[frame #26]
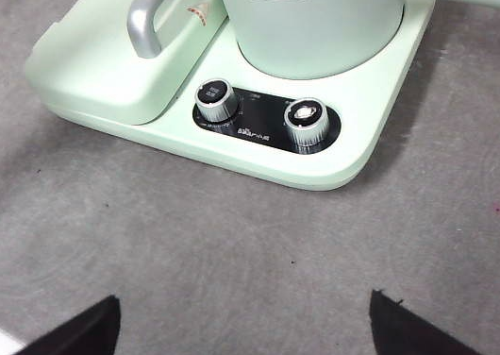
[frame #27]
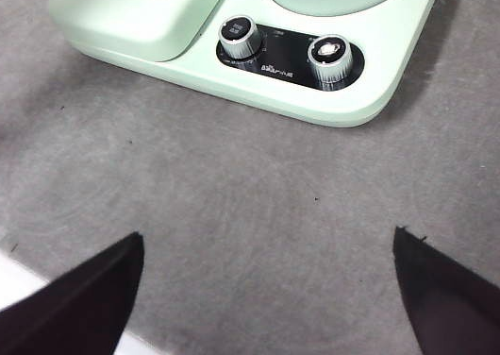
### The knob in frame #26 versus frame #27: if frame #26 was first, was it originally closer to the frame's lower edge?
yes

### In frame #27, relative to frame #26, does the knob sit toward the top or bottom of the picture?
top

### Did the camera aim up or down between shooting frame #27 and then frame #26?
up

